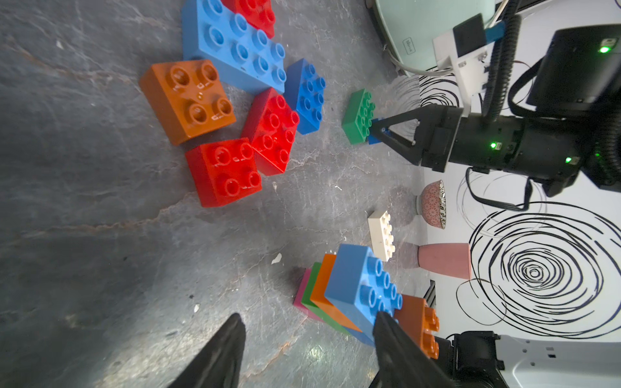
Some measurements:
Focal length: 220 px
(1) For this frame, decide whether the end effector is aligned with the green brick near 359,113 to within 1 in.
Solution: no
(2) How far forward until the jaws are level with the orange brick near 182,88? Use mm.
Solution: Along the gripper's pointing direction, the orange brick near 182,88 lies ahead of the fingertips by 49 mm.
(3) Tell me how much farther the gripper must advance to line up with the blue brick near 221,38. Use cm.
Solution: The gripper's remaining advance to be level with the blue brick near 221,38 is 8.1 cm.
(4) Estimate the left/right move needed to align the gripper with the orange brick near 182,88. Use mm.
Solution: The side offset from the fingertips to the orange brick near 182,88 works out to 58 mm left.
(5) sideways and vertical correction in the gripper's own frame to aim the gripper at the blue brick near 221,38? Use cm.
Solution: In the gripper's frame, pointing the fingers straight at the blue brick near 221,38 calls for a shift of 4.8 cm left and 10.7 cm up.
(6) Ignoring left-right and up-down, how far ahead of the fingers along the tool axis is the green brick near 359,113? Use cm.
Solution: Moving straight along its axis, the tool tip reaches the level of the green brick near 359,113 after 21.9 cm.
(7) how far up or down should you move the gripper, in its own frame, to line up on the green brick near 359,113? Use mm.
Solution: The up/down offset of the green brick near 359,113 from the tool axis, in the end effector's frame, is 52 mm up.
